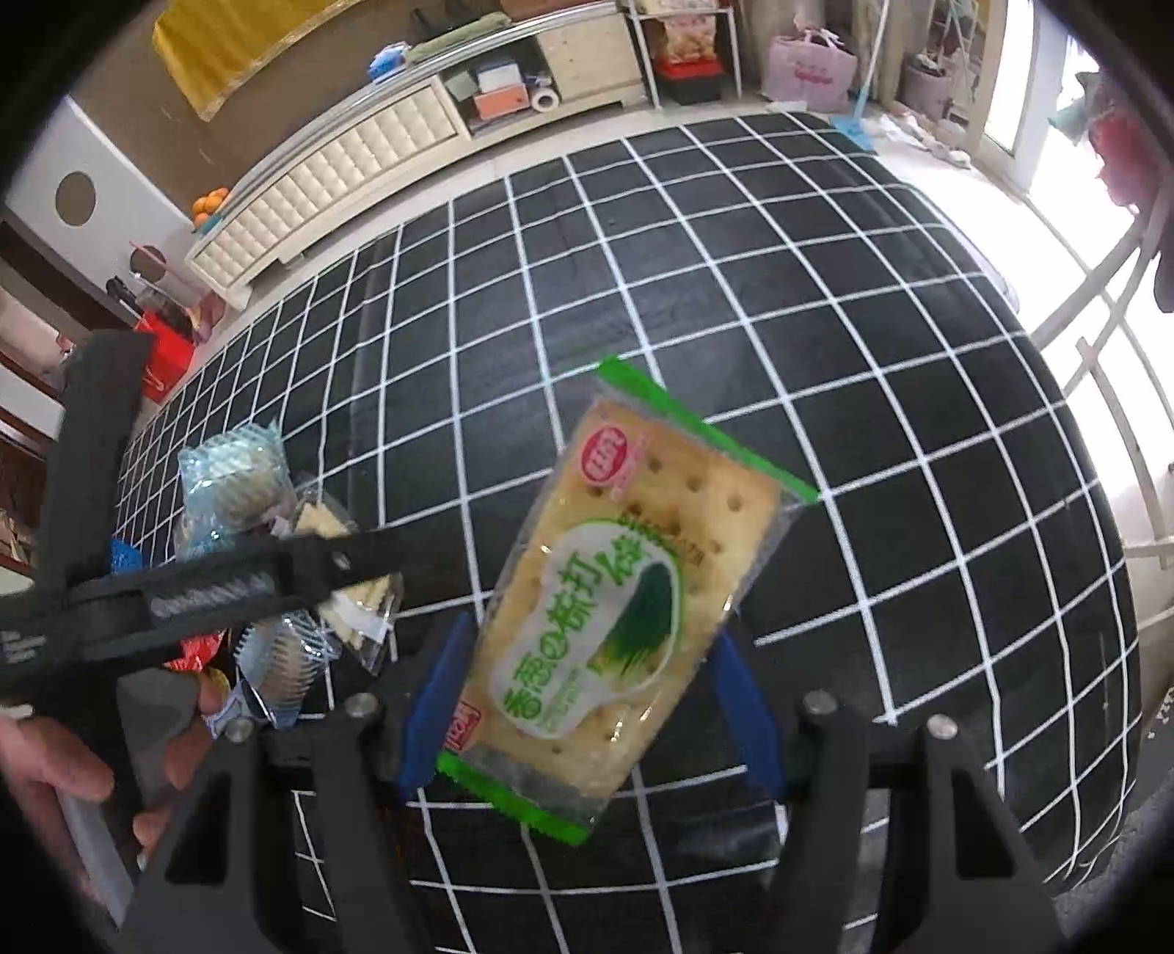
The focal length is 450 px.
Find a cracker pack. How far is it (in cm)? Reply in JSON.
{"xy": [654, 521], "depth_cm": 10.9}
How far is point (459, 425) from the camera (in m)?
0.25
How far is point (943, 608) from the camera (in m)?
0.15
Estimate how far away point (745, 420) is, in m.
0.20
